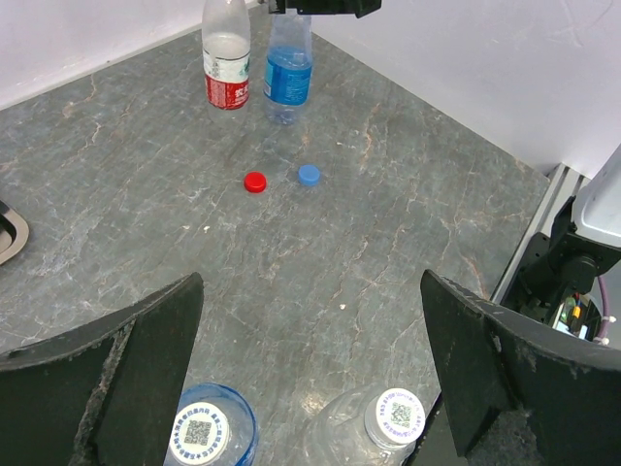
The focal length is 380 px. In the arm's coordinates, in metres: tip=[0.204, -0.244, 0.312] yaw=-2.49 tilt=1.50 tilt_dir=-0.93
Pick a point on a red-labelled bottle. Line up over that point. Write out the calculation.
Red-labelled bottle: at (225, 16)
Going straight down, the gripper lands at: (265, 418)
Error right in the image ≈ -0.093 m
Error up in the image ≈ 0.418 m
Image right, in the arm's axes = (cos(yaw), sin(yaw)) = (cos(-2.49), sin(-2.49)) = (-0.795, -0.606)
Image up, in the arm's axes = (-sin(yaw), cos(yaw)) = (0.606, -0.795)
Move = error right · image right + error up · image up = -0.093 · (-0.795, -0.606) + 0.418 · (0.606, -0.795) = (0.327, -0.276) m
Target = tip + move = (0.204, -0.244) + (0.327, -0.276) = (0.531, -0.520) m
Length of the move = √(0.327² + (-0.276)²) = 0.428 m
Lined up already (within 0.02 m)? 0.428 ≥ 0.02, so no
